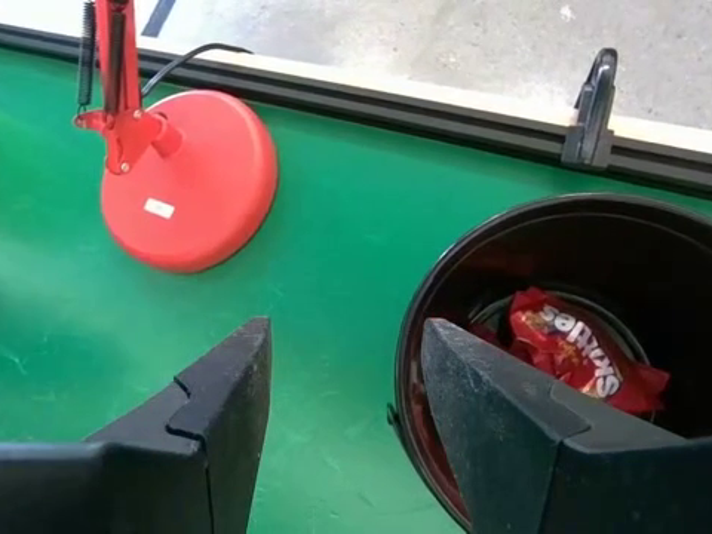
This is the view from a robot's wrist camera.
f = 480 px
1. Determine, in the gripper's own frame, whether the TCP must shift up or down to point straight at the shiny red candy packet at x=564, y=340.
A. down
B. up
A. down
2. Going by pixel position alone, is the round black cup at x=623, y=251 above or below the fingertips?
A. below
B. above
B. above
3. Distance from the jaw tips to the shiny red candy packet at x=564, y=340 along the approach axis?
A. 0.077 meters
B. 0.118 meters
B. 0.118 meters
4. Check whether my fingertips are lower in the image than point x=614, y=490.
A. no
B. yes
A. no
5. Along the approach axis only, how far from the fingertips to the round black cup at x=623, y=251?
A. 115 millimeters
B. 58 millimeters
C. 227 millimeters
A. 115 millimeters
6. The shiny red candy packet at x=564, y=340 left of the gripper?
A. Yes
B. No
B. No
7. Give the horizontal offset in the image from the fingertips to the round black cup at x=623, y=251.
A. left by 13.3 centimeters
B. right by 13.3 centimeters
B. right by 13.3 centimeters
